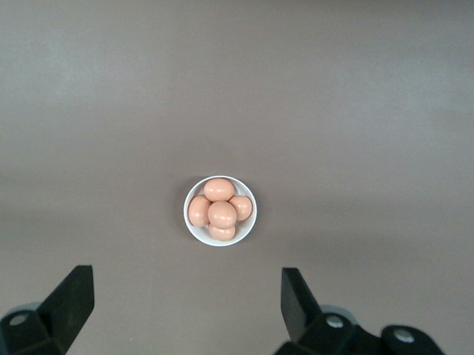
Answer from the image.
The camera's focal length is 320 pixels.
> Does the egg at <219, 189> measure narrower than 100 mm? Return a boolean.
true
> Camera directions only: what left/right, up/down and forward/back move takes the bowl at <243, 227> to the egg at <219, 189>?
left by 41 mm / up by 66 mm / back by 16 mm
